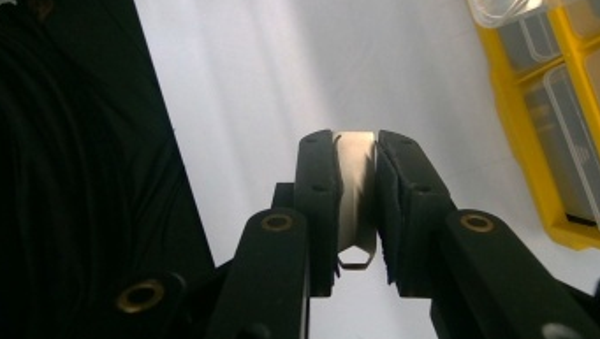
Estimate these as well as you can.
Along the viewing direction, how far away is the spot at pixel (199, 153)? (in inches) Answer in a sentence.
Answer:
Its depth is about 14.6 inches.
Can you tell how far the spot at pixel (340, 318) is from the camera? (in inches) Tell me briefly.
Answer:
Approximately 13.9 inches.
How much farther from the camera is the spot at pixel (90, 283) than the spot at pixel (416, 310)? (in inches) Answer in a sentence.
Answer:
It's 3.3 inches deeper.
